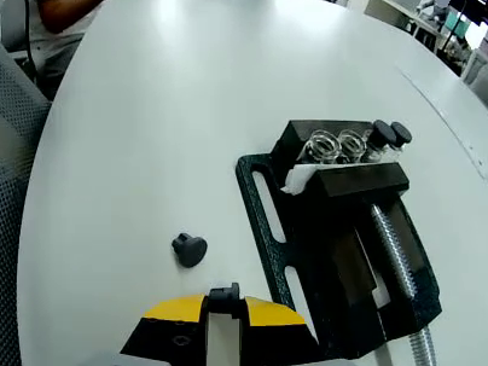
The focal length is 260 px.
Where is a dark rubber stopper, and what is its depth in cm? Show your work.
Location: (190, 248)
Edge pixels: (177, 237), (200, 260)
Size in the image = √((200 − 177)² + (260 − 237)²) = 33 px
Physical size ≈ 1.8 cm
Distance from the camera = focal length × physical size ÷ size in the image = 260 × 1.8 ÷ 33 = 14.2 cm
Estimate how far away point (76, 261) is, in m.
0.130
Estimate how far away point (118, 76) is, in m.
0.241
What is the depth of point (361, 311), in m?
0.110
